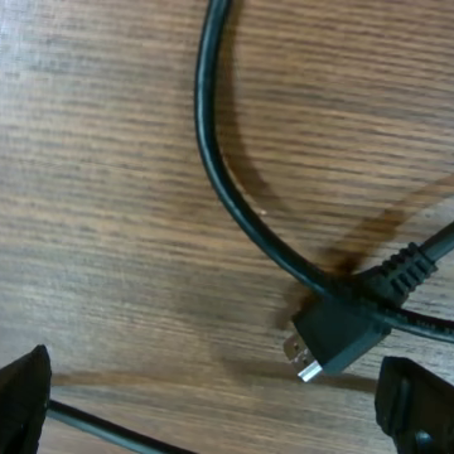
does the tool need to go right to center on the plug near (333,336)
yes
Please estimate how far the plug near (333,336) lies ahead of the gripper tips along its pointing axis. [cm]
2 cm
